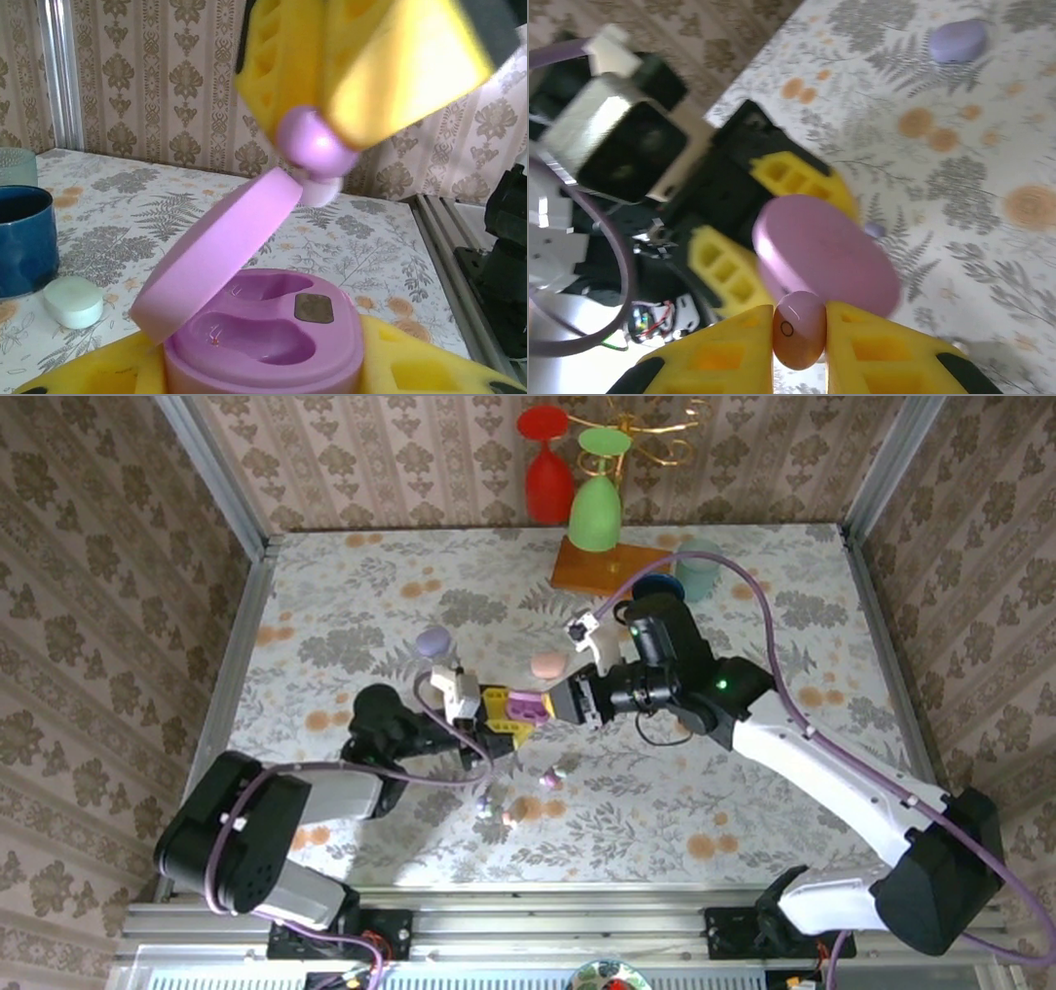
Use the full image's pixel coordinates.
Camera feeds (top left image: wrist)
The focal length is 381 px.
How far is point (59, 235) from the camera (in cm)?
47.7
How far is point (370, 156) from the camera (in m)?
0.716
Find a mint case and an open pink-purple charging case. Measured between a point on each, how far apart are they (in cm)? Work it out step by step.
Mint case: at (74, 302), depth ≈ 33.5 cm
Open pink-purple charging case: at (281, 354), depth ≈ 7.3 cm
Offset in the image plane ≈ 17.9 cm
Depth offset = 33.5 − 7.3 = 26.2 cm
Distance = √(offset in the image plane² + depth offset²) = √(17.9² + 26.2²) = 31.7 cm
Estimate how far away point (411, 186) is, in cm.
72.6
